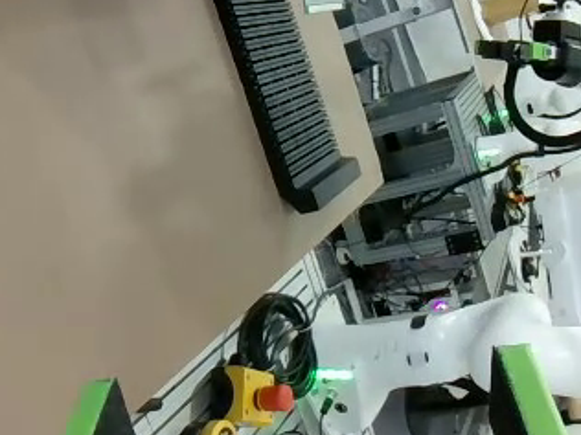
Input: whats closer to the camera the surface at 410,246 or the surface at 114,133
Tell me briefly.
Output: It looks like the surface at 114,133 is nearer.
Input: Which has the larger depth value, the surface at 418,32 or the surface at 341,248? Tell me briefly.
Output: The surface at 418,32 is further away.
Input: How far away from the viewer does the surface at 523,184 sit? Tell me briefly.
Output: 2.77 meters or so.
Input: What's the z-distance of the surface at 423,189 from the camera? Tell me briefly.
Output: It's about 2.62 meters away.
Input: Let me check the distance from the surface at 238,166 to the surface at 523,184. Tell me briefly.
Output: My estimate is 2.24 meters.
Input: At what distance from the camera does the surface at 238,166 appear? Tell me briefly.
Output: About 0.80 meters.
